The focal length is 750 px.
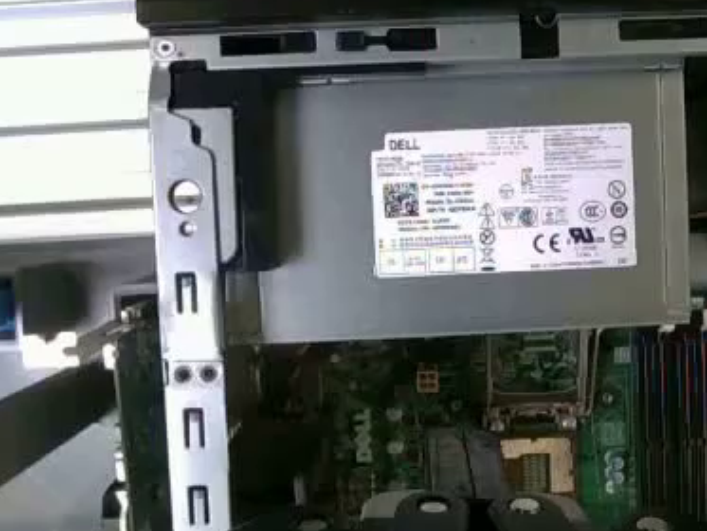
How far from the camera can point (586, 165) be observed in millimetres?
218

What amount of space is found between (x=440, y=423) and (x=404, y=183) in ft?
0.595

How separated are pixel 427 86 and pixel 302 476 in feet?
0.410

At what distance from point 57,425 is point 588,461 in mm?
251

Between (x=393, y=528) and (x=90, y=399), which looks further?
(x=90, y=399)

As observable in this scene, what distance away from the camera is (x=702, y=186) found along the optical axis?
362mm

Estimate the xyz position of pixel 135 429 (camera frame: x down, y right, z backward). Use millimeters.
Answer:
(67, -89, -316)

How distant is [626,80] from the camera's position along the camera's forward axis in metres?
0.215

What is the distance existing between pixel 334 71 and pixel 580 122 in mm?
74

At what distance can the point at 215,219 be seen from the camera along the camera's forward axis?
21.1cm

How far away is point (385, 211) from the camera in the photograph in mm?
222

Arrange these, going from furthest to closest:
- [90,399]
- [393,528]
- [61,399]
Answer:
1. [90,399]
2. [61,399]
3. [393,528]

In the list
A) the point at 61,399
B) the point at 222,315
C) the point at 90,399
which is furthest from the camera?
the point at 90,399

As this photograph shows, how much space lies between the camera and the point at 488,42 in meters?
0.208

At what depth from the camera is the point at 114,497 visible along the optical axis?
32.2cm

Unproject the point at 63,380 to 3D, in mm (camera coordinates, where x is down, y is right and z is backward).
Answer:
(53, -135, -361)

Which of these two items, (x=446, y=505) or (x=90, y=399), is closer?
(x=446, y=505)

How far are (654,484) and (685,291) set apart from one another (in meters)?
0.182

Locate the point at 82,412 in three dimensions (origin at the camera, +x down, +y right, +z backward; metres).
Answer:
(0.070, -0.129, -0.371)

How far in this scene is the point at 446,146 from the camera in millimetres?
220

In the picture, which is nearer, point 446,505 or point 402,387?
point 446,505

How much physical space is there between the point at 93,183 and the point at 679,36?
0.288 metres

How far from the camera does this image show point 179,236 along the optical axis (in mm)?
211
